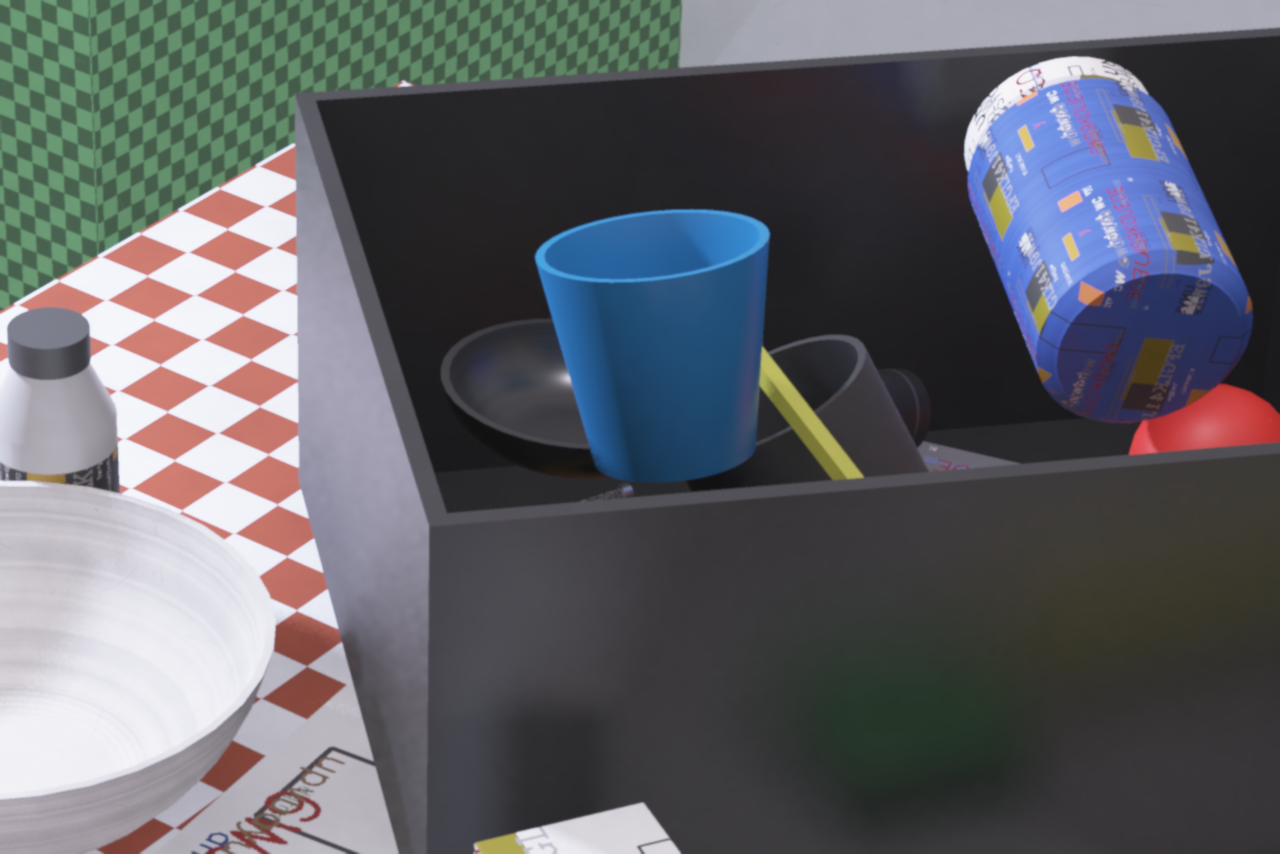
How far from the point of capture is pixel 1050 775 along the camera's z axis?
58.41 inches

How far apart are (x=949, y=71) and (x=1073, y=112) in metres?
0.078

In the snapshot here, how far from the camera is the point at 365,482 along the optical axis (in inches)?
59.88

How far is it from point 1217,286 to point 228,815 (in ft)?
1.296

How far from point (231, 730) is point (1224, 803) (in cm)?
34.0

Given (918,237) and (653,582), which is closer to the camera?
(653,582)

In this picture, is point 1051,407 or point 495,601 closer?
point 495,601

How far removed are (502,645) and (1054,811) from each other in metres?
0.212

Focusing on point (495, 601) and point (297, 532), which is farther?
point (297, 532)

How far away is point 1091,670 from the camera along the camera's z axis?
1.464 m

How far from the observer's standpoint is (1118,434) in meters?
1.761

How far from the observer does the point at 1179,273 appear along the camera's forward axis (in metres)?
1.549

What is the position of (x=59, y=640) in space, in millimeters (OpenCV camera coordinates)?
(-209, 77, 1586)

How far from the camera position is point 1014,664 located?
1.456 m

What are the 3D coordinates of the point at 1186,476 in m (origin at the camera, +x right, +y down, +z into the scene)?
(0.178, 0.016, 1.430)

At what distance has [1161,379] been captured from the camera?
1581mm

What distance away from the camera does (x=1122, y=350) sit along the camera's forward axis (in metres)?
1.568
